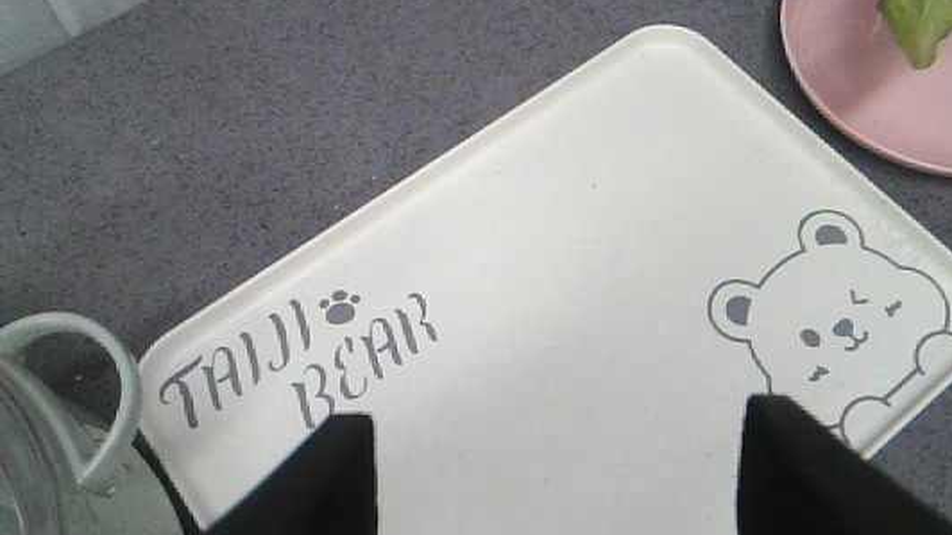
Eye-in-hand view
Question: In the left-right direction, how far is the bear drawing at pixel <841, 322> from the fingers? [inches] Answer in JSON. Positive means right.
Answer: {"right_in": 6.1}

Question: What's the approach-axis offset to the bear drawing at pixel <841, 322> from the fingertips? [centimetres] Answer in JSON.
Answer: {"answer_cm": 31.1}

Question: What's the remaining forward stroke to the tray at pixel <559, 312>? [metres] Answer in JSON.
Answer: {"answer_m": 0.317}

